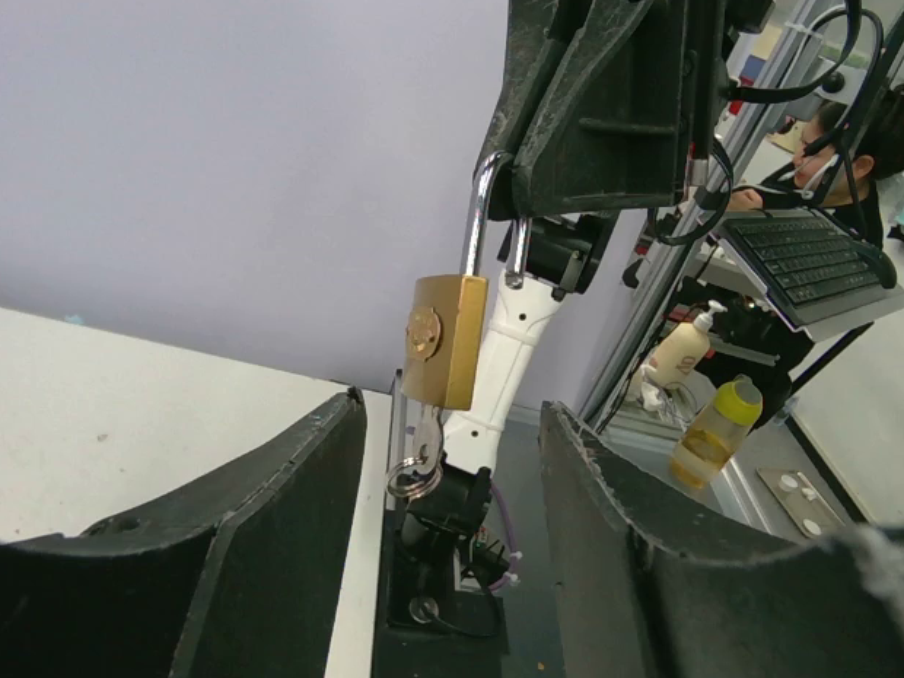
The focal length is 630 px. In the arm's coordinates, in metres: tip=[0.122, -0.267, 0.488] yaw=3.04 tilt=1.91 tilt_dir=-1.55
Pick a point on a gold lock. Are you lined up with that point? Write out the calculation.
Gold lock: pixel (454, 325)
Where the gripper would land if lowered vertically: (448, 408)
Error right in the picture ≈ -0.006 m
Error up in the picture ≈ -0.002 m
Picture right, in the arm's axes = (cos(yaw), sin(yaw)) = (cos(3.04), sin(3.04)) = (-0.995, 0.101)
Picture up, in the arm's axes = (-sin(yaw), cos(yaw)) = (-0.101, -0.995)
Move = error right × picture right + error up × picture up = -0.006 × (-0.995, 0.101) + (-0.002) × (-0.101, -0.995) = (0.006, 0.001) m
Goal = tip + move = (0.122, -0.267) + (0.006, 0.001) = (0.128, -0.266) m
Distance to move = √(0.006² + 0.001²) = 0.006 m
Lined up (within 0.02 m)? 0.006 < 0.02, so yes
